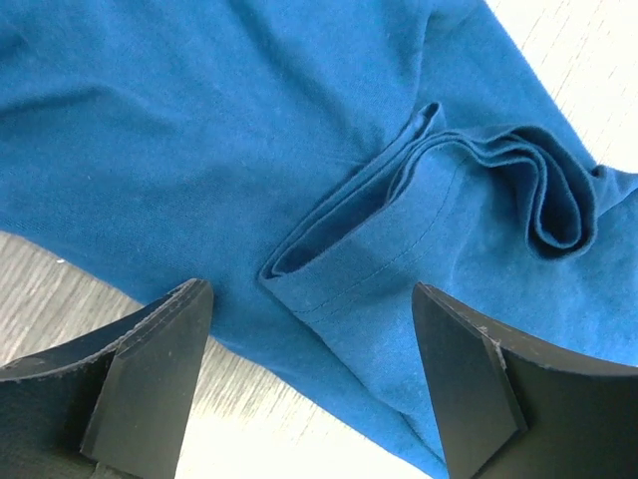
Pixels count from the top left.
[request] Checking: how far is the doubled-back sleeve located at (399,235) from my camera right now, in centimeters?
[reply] about 14.9 centimeters
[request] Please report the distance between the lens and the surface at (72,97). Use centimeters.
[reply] about 12.4 centimeters
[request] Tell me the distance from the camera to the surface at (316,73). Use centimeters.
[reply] about 14.9 centimeters
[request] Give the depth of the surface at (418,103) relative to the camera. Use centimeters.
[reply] about 17.0 centimeters
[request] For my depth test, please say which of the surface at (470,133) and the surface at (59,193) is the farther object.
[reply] the surface at (470,133)
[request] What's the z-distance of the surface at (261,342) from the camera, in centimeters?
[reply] about 16.1 centimeters
